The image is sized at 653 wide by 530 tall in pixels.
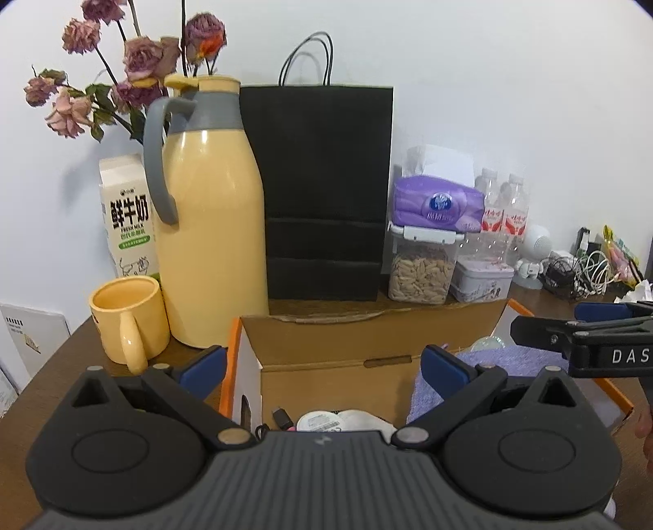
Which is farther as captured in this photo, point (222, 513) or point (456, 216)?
point (456, 216)

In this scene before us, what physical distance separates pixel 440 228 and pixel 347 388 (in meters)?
0.262

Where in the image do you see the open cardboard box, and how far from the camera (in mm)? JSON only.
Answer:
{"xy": [367, 341], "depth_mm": 321}

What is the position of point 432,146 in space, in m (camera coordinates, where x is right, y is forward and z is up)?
(0.181, 0.459, 0.212)

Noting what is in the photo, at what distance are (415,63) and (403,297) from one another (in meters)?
0.420

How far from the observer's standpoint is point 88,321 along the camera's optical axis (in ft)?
1.193

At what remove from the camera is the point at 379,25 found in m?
0.408

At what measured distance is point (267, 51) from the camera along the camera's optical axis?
42.6 cm

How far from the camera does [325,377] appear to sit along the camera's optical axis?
1.013 feet

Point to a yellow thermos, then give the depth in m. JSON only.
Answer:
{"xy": [212, 228], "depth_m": 0.297}

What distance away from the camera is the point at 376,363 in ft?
1.081

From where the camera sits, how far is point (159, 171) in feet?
0.768

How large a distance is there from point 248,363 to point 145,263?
25.9 centimetres

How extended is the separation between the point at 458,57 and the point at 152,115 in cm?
53.1

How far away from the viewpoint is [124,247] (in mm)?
370

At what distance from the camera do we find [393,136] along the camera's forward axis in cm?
49.4

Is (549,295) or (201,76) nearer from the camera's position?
(201,76)

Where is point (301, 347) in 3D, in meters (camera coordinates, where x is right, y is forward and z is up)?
(-0.023, 0.309, -0.078)

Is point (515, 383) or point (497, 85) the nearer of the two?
point (515, 383)
